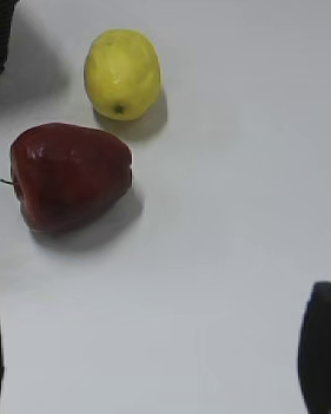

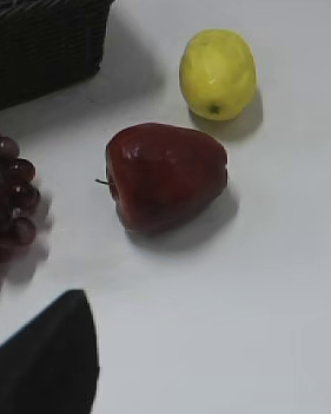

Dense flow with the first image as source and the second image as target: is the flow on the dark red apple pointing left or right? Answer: right
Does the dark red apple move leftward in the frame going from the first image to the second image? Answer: no
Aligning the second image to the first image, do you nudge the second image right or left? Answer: left
